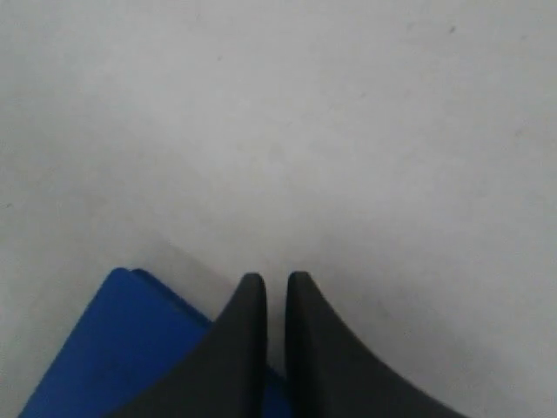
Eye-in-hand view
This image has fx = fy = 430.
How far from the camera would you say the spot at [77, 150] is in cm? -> Depth: 19.8 centimetres.
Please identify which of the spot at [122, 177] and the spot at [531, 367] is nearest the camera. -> The spot at [531, 367], I think.
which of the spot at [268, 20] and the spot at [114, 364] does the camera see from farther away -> That's the spot at [268, 20].
